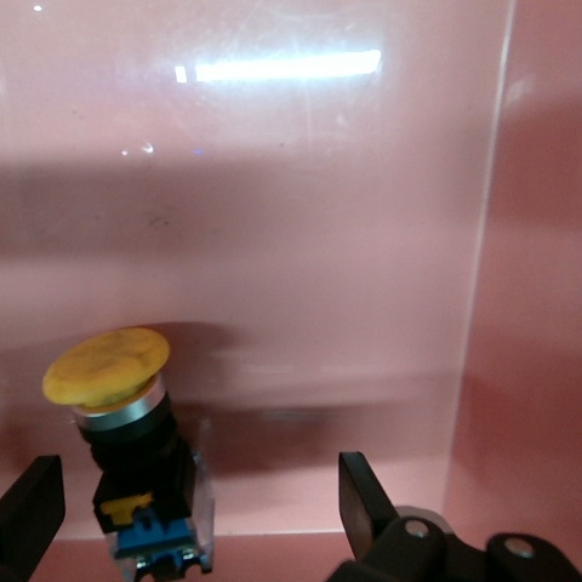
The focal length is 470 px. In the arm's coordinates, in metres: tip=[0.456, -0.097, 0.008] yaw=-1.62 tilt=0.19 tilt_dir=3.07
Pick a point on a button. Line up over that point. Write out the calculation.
Button: at (133, 449)
Going straight down, the gripper lands at: (202, 463)
Gap right in the picture ≈ -0.019 m
Gap up in the picture ≈ 0.018 m
Picture right, in the arm's axes = (cos(yaw), sin(yaw)) = (cos(-1.62), sin(-1.62)) = (-0.049, -0.999)
Picture up, in the arm's axes = (-sin(yaw), cos(yaw)) = (0.999, -0.049)
Move = gap right × picture right + gap up × picture up = -0.019 × (-0.049, -0.999) + 0.018 × (0.999, -0.049) = (0.019, 0.018) m
Goal = tip + move = (0.456, -0.097) + (0.019, 0.018) = (0.475, -0.079) m
Length of the move = √(0.019² + 0.018²) = 0.026 m
Lined up to begin with (within 0.02 m)? 0.026 ≥ 0.02, so no
